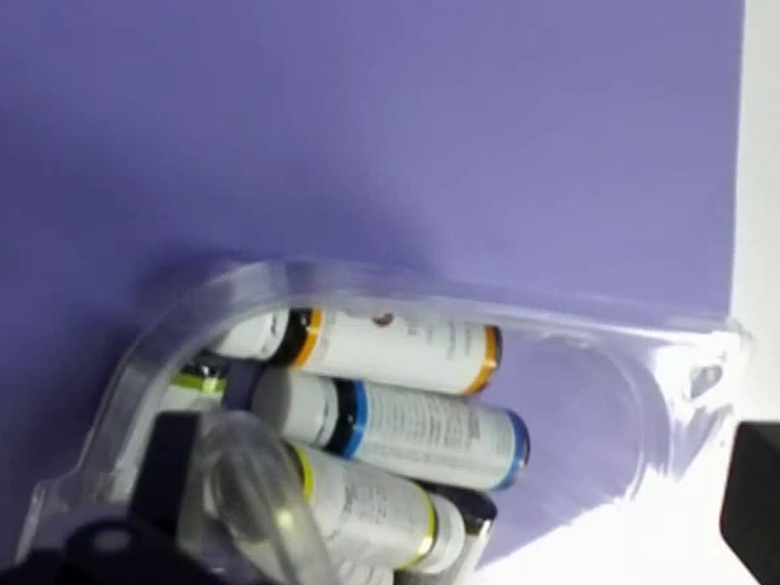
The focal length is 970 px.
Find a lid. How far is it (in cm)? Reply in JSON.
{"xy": [292, 403], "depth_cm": 22.4}
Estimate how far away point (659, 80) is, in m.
0.260
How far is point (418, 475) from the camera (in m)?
0.237
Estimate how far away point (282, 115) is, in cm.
22.4
